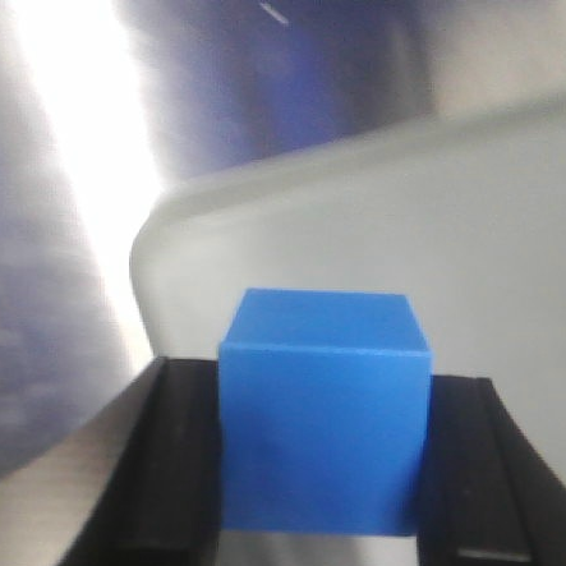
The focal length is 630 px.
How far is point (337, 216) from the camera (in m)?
0.286
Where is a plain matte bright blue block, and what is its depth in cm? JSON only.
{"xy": [325, 371], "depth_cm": 9.6}
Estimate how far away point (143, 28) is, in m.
0.318
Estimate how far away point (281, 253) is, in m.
0.276
